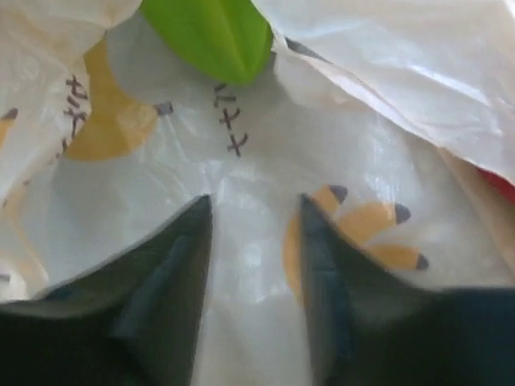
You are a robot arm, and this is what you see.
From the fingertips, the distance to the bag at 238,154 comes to 6.1 cm.
